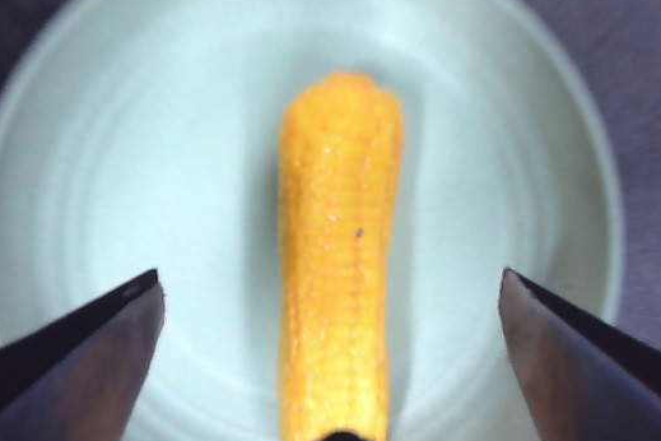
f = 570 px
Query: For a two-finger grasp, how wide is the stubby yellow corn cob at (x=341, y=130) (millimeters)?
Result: Looks like 31 millimeters.
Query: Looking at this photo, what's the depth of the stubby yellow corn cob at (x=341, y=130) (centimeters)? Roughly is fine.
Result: 17 centimeters or so.
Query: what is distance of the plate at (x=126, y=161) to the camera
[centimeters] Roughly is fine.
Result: 20 centimeters, roughly.
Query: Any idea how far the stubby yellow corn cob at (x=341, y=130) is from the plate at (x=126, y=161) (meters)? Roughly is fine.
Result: They're about 0.08 meters apart.
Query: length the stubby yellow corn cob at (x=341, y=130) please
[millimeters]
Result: 107 millimeters, roughly.
